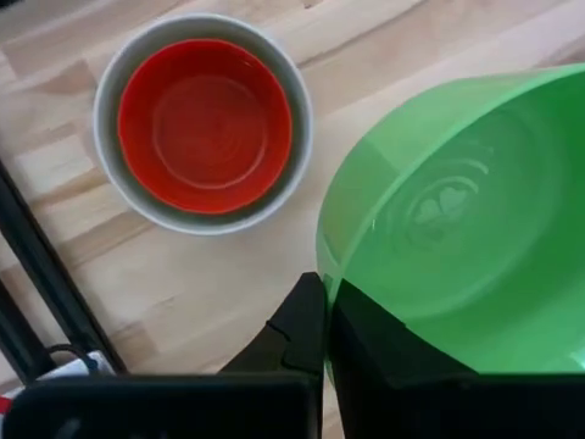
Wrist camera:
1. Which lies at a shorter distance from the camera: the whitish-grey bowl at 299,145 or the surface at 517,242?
surface at 517,242
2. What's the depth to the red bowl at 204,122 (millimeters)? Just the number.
347
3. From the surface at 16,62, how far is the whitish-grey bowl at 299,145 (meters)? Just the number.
0.252
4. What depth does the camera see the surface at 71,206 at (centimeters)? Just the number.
35.1
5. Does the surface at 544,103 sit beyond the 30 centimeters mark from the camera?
No.
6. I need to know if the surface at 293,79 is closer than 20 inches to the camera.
Yes.
